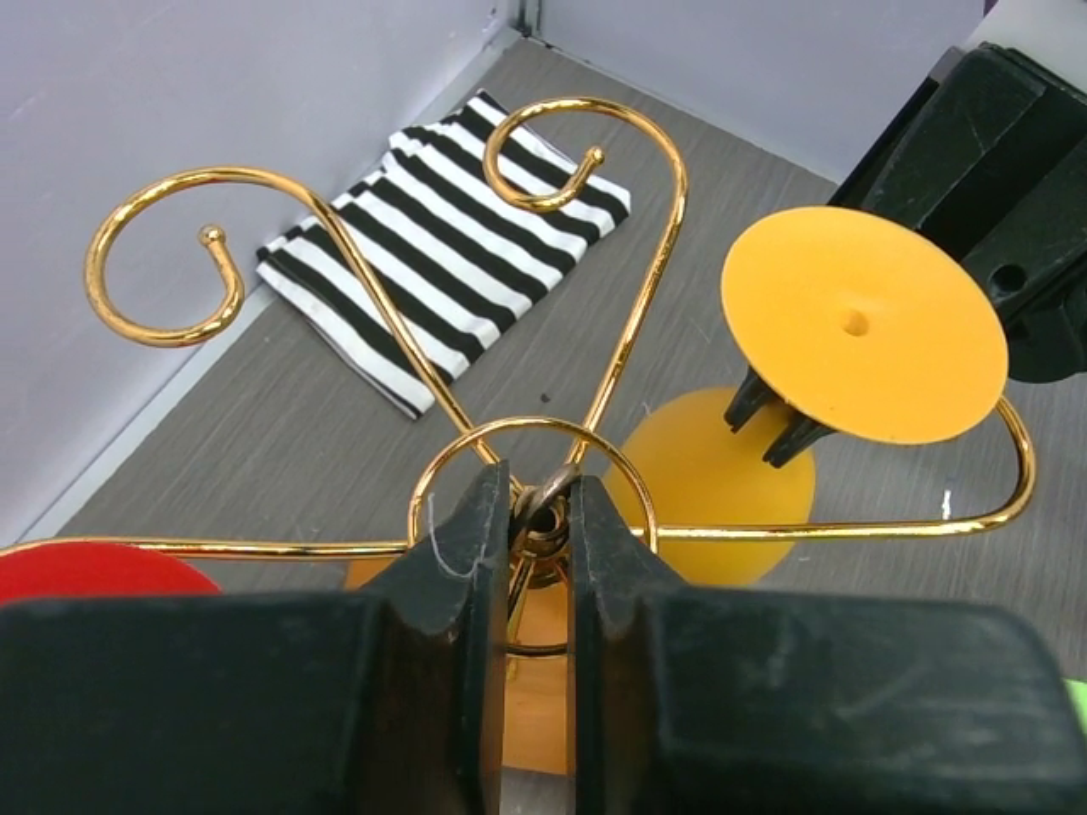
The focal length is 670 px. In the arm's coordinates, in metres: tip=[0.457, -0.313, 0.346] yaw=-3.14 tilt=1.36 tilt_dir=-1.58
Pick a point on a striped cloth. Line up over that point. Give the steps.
Striped cloth: at (462, 258)
Spot straight below the gripper: (507, 664)
Offset right in the picture ≈ -0.049 m
Offset up in the picture ≈ 0.320 m
Picture right, in the arm's axes = (cos(yaw), sin(yaw)) = (cos(-3.14), sin(-3.14)) = (-1.000, -0.002)
Picture up, in the arm's axes = (-sin(yaw), cos(yaw)) = (0.002, -1.000)
Move = offset right × picture right + offset up × picture up = -0.049 × (-1.000, -0.002) + 0.320 × (0.002, -1.000) = (0.050, -0.320) m
Goal = tip + move = (0.457, -0.313) + (0.050, -0.320) = (0.507, -0.633) m
Distance to move = √(0.050² + (-0.320)²) = 0.324 m
Lined up already (within 0.02 m)? 0.324 ≥ 0.02, so no
